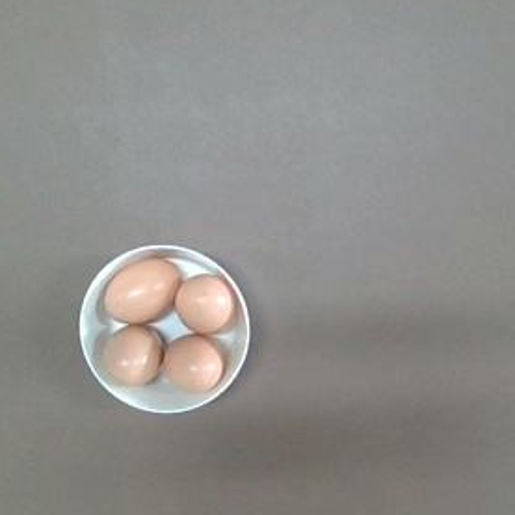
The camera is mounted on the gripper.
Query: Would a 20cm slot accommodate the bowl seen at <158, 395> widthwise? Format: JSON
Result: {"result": true}
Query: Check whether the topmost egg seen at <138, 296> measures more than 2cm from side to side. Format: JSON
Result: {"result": true}
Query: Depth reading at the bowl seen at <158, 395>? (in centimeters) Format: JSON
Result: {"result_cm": 51.7}
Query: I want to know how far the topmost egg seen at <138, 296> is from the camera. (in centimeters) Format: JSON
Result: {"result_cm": 50.4}
